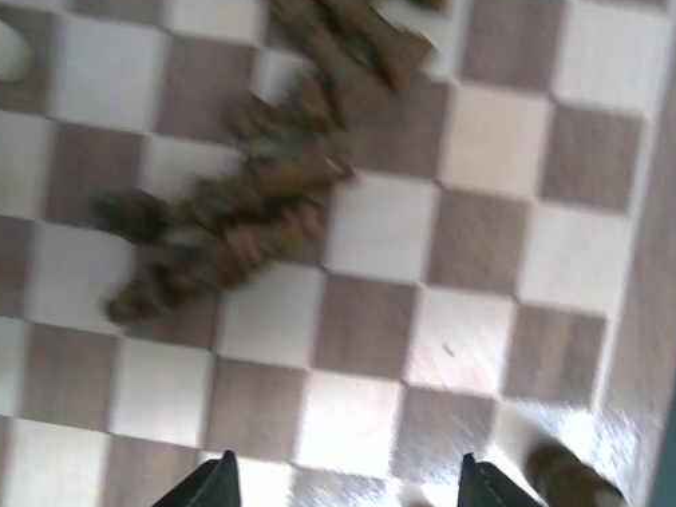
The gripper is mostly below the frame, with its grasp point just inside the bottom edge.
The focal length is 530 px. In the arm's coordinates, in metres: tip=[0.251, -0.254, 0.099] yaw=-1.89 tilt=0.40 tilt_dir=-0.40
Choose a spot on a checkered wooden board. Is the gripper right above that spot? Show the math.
Checkered wooden board: at (447, 320)
Where the gripper would land: (344, 405)
Offset right in the image ≈ 0.031 m
Offset up in the image ≈ 0.027 m
Image right, in the arm's axes = (cos(yaw), sin(yaw)) = (cos(-1.89), sin(-1.89)) = (-0.314, -0.949)
Image up, in the arm's axes = (-sin(yaw), cos(yaw)) = (0.949, -0.314)
Move = offset right × image right + offset up × image up = 0.031 × (-0.314, -0.949) + 0.027 × (0.949, -0.314) = (0.016, -0.038) m
Goal = tip + move = (0.251, -0.254) + (0.016, -0.038) = (0.267, -0.292) m
Distance to move = √(0.016² + (-0.038)²) = 0.041 m
Lined up (within 0.02 m)? 0.041 ≥ 0.02, so no
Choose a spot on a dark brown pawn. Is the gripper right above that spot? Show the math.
Dark brown pawn: at (403, 50)
Where the gripper would land: (344, 405)
Offset right in the image ≈ 0.015 m
Offset up in the image ≈ 0.101 m
Image right, in the arm's axes = (cos(yaw), sin(yaw)) = (cos(-1.89), sin(-1.89)) = (-0.314, -0.949)
Image up, in the arm's axes = (-sin(yaw), cos(yaw)) = (0.949, -0.314)
Move = offset right × image right + offset up × image up = 0.015 × (-0.314, -0.949) + 0.101 × (0.949, -0.314) = (0.091, -0.046) m
Goal = tip + move = (0.251, -0.254) + (0.091, -0.046) = (0.342, -0.300) m
Distance to move = √(0.091² + (-0.046)²) = 0.102 m
Lined up (within 0.02 m)? 0.102 ≥ 0.02, so no
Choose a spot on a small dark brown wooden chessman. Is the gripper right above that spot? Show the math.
Small dark brown wooden chessman: at (584, 500)
Where the gripper would land: (344, 405)
Offset right in the image ≈ 0.060 m
Offset up in the image ≈ -0.017 m
Image right, in the arm's axes = (cos(yaw), sin(yaw)) = (cos(-1.89), sin(-1.89)) = (-0.314, -0.949)
Image up, in the arm's axes = (-sin(yaw), cos(yaw)) = (0.949, -0.314)
Move = offset right × image right + offset up × image up = 0.060 × (-0.314, -0.949) + (-0.017) × (0.949, -0.314) = (-0.035, -0.052) m
Goal = tip + move = (0.251, -0.254) + (-0.035, -0.052) = (0.216, -0.306) m
Distance to move = √((-0.035)² + (-0.052)²) = 0.063 m
Lined up (within 0.02 m)? 0.063 ≥ 0.02, so no
